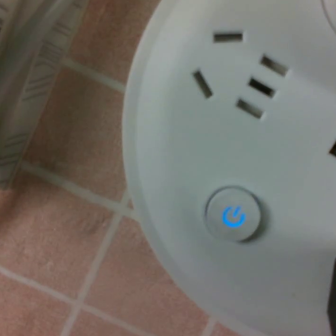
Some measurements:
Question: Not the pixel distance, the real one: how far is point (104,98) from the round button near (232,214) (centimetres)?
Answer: 6.2 centimetres

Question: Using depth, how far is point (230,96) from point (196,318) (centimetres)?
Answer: 8.6 centimetres

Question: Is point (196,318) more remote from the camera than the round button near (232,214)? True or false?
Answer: true

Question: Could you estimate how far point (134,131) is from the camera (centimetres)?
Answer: 12.1 centimetres

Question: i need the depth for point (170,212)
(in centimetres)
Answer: 12.1 centimetres

